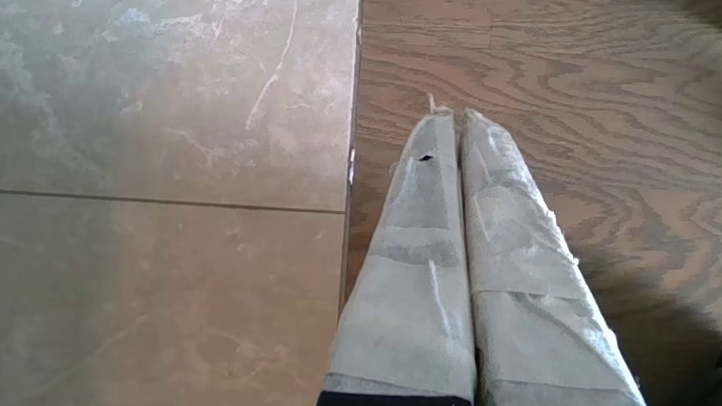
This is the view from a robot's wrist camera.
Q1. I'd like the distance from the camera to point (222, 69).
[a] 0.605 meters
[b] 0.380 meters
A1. [a] 0.605 meters

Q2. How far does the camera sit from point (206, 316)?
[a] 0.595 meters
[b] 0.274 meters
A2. [a] 0.595 meters

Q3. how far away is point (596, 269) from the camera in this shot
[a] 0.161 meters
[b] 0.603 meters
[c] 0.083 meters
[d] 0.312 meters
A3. [b] 0.603 meters

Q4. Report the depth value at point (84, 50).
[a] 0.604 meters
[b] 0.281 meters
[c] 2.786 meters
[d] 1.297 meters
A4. [a] 0.604 meters

